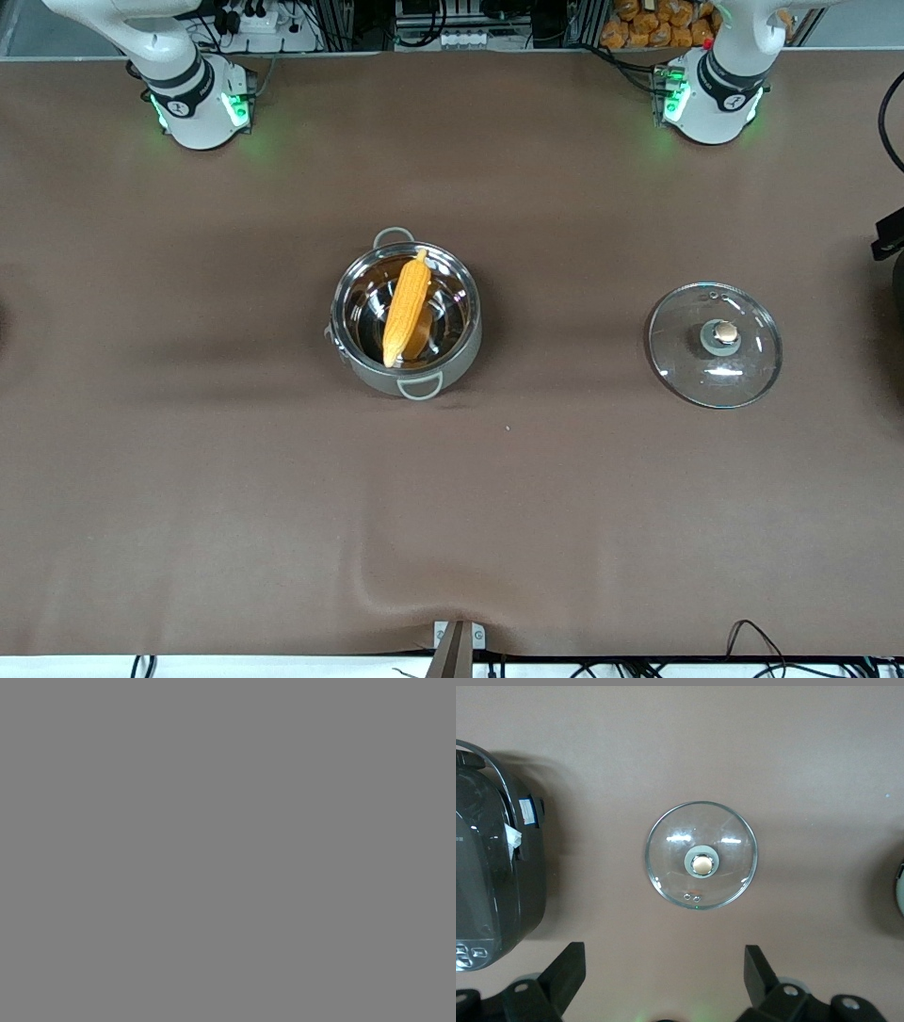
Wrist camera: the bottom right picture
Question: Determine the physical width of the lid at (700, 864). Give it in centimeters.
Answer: 24.0

